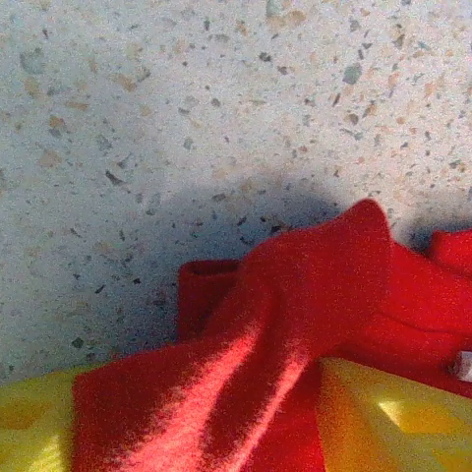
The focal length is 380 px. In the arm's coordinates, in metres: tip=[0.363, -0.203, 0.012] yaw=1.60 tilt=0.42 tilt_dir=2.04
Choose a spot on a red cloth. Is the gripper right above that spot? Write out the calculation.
Red cloth: pixel (219, 400)
Where the gripper would land: (217, 376)
Gap right in the image: about -0.008 m
Gap up in the image: about 0.010 m (as if seen from straight overhead; perspective puts the point's pixel below the landing spot)
Image right, in the arm's axes = (cos(yaw), sin(yaw)) = (cos(1.60), sin(1.60)) = (-0.029, 1.000)
Image up, in the arm's axes = (-sin(yaw), cos(yaw)) = (-1.000, -0.029)
Move = gap right * image right + gap up * image up = -0.008 * (-0.029, 1.000) + 0.010 * (-1.000, -0.029) = (-0.010, -0.008) m
New position = tip + move = (0.363, -0.203) + (-0.010, -0.008) = (0.353, -0.211) m
Distance to move = sqrt((-0.010)^2 + (-0.008)^2) = 0.013 m
Lined up (within 0.02 m)? 0.013 < 0.02, so yes
